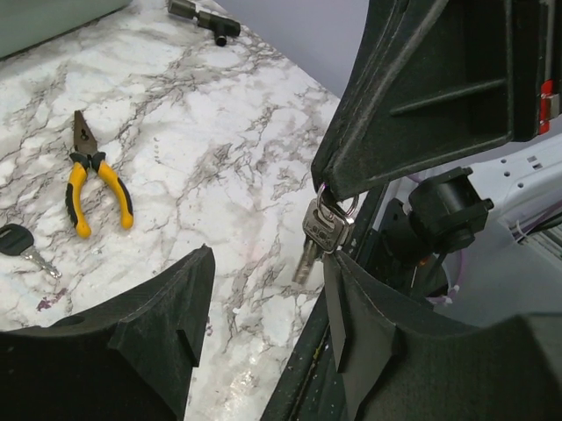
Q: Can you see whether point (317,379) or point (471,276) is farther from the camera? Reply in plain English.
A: Of point (317,379) and point (471,276), the camera is farther from point (471,276).
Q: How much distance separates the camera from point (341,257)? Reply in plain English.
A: The distance between the lens and point (341,257) is 13.2 centimeters.
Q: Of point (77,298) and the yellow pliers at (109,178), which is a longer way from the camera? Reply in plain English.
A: Between the yellow pliers at (109,178) and point (77,298), the one that lies farther from the camera is the yellow pliers at (109,178).
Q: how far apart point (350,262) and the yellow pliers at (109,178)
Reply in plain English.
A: The distance separating point (350,262) and the yellow pliers at (109,178) is roughly 31.2 centimeters.
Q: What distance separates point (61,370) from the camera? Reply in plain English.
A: The z-distance from the camera to point (61,370) is 5.3 centimeters.
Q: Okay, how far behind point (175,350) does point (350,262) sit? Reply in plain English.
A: The depth gap between point (175,350) and the farther point (350,262) is 2.2 centimeters.
